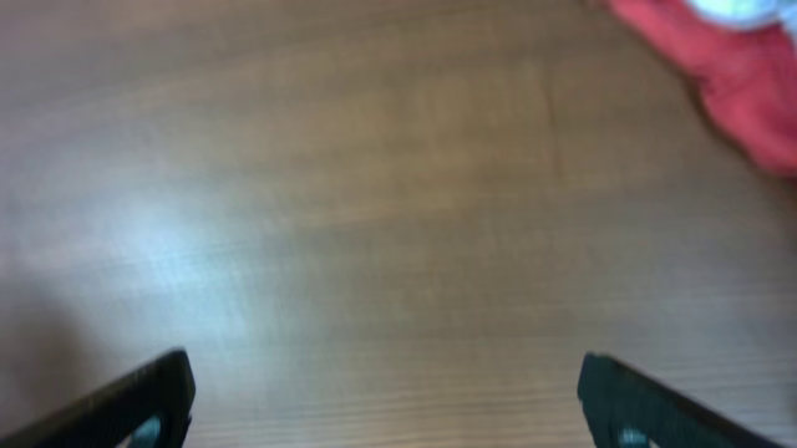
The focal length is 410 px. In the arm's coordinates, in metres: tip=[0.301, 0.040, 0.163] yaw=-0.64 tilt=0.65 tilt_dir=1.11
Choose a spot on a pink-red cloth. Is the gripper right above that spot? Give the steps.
Pink-red cloth: at (740, 64)
Where the gripper would land: (432, 330)
Gap right in the picture ≈ 0.194 m
Gap up in the picture ≈ 0.163 m
Picture right, in the arm's axes = (cos(yaw), sin(yaw)) = (cos(-0.64), sin(-0.64)) = (0.802, -0.597)
Picture up, in the arm's axes = (-sin(yaw), cos(yaw)) = (0.597, 0.802)
Move = gap right × picture right + gap up × picture up = 0.194 × (0.802, -0.597) + 0.163 × (0.597, 0.802) = (0.253, 0.015) m
Goal = tip + move = (0.301, 0.040) + (0.253, 0.015) = (0.554, 0.055) m
Distance to move = √(0.253² + 0.015²) = 0.253 m
Lined up (within 0.02 m)? 0.253 ≥ 0.02, so no
